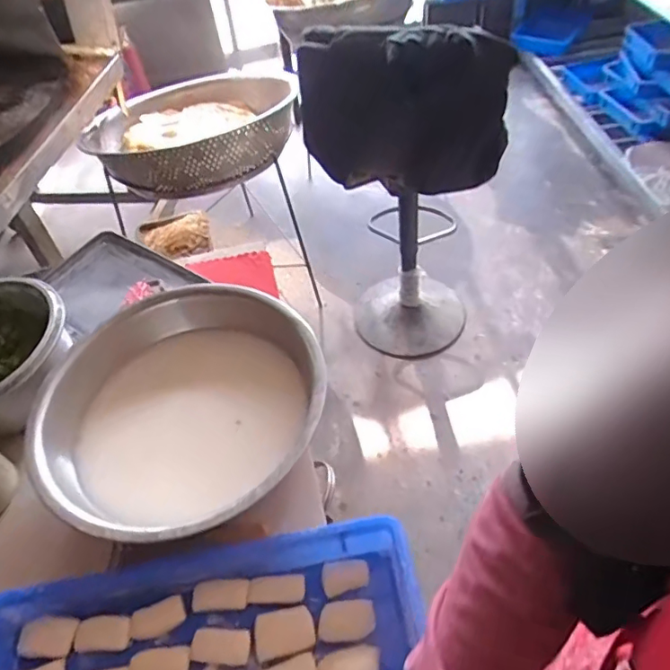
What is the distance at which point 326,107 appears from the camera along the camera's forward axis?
3.809ft

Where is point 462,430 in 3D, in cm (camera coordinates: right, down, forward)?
(38.9, 29.1, 163.6)

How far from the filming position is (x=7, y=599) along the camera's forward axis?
586 mm

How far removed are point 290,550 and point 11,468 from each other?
1.386 ft

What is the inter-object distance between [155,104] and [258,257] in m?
1.537

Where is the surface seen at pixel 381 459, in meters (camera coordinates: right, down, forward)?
(0.135, 0.362, 1.566)

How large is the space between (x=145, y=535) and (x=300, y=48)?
3.100 ft

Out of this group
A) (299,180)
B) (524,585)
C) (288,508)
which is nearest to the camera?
(524,585)

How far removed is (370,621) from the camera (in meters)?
0.589

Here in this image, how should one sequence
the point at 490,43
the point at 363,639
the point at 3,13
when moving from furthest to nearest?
the point at 3,13 → the point at 490,43 → the point at 363,639

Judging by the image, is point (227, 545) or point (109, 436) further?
point (109, 436)

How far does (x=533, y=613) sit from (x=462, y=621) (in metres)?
0.047

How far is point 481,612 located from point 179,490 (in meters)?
0.439

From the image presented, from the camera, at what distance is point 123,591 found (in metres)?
0.609

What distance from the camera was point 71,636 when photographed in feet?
1.995

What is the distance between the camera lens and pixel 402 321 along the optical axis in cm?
198.2

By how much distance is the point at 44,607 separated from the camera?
0.601 meters

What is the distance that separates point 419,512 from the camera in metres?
1.445

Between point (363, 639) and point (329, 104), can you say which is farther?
point (329, 104)

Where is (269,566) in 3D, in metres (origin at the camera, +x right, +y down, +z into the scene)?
(-0.075, 0.268, 0.622)

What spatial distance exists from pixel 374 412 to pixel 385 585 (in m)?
1.137

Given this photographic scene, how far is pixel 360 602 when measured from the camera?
1.974 feet

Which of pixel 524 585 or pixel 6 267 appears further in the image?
pixel 6 267
